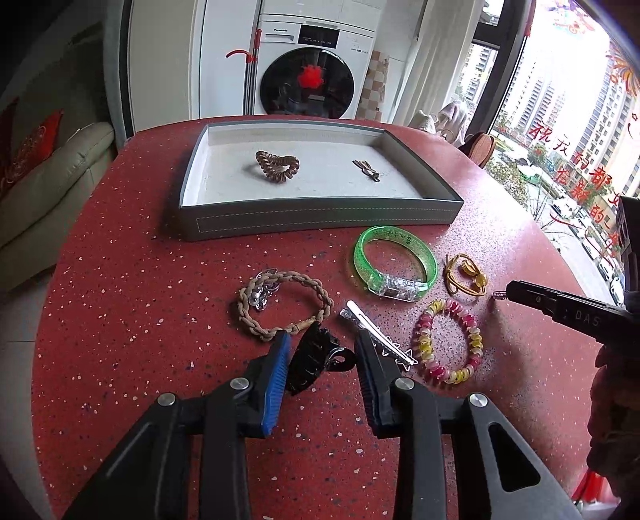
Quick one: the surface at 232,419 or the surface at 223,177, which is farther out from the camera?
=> surface at 223,177
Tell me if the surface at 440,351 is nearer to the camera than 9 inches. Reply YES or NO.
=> YES
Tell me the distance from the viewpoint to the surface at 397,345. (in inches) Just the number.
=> 6.3
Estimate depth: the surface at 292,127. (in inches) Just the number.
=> 12.6
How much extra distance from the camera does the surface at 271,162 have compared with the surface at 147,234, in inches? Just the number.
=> 2.7
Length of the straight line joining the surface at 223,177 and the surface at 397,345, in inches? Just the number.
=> 9.7
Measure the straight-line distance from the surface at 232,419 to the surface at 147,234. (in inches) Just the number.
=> 8.0
